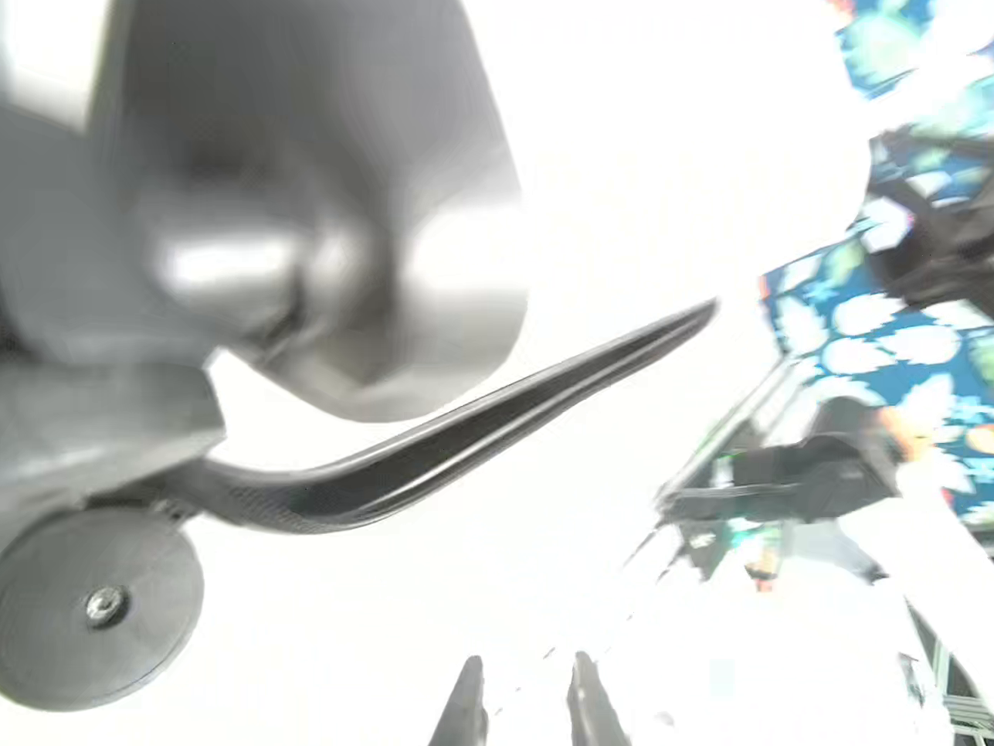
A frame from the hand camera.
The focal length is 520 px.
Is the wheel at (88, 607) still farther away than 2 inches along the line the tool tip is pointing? yes
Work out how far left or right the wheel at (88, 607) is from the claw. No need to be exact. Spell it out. left: six inches
